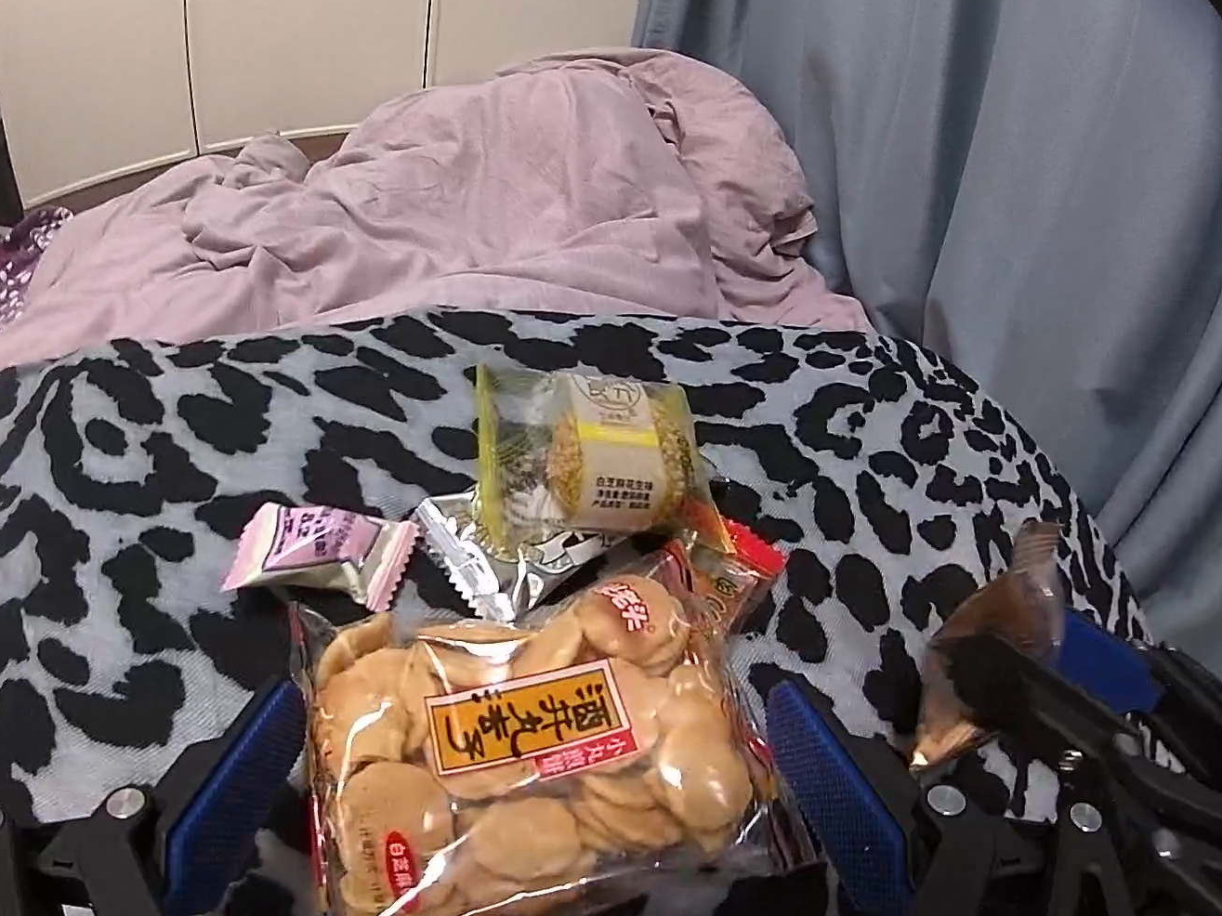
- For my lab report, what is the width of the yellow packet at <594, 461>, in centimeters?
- Around 5.7 cm across.
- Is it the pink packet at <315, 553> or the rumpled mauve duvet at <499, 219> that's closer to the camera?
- The pink packet sits closer.
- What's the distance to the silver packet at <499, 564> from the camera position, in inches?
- About 5.7 in.
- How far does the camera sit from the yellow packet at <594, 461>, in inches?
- It's 5.1 in away.
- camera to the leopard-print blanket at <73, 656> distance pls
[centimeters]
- 11.6 cm, roughly.
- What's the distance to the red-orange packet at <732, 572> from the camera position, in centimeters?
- Roughly 15.3 cm from the viewpoint.
